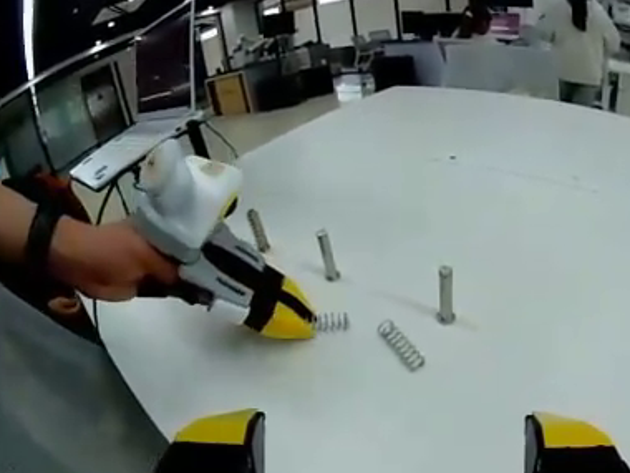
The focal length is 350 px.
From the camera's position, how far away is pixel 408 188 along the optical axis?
50.9 cm

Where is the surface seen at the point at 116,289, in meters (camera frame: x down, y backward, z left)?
(0.038, -0.254, 0.165)

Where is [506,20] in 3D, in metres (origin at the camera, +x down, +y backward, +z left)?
(-2.078, -2.463, -1.630)

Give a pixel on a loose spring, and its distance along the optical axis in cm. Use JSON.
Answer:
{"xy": [403, 344], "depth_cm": 27.7}

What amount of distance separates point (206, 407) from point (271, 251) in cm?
22.3

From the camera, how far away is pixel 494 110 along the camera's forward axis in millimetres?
793

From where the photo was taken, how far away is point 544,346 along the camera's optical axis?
235 millimetres

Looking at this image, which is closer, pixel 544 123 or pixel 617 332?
pixel 617 332

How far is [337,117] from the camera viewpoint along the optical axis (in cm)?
96.4

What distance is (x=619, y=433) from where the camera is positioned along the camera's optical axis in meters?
0.148

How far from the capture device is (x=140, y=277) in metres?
0.256

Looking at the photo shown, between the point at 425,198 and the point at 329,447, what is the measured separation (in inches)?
14.22

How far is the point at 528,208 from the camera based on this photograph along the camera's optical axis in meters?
0.403

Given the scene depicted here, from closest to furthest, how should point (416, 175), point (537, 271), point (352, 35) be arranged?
point (537, 271)
point (416, 175)
point (352, 35)

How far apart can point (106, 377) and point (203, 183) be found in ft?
5.309

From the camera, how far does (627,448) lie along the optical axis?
13.6cm

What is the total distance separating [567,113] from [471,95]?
12.71 inches

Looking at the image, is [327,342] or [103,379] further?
[103,379]
